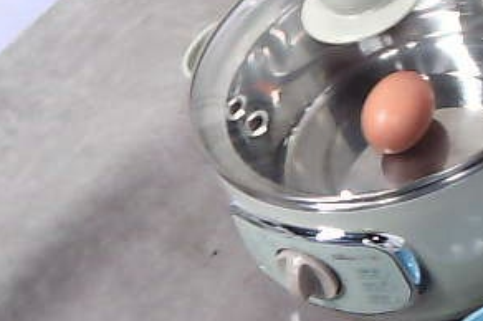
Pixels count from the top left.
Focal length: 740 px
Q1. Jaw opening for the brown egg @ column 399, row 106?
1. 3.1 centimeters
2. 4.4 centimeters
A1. 2

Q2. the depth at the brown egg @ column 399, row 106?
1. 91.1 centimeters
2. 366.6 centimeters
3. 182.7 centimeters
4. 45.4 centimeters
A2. 4

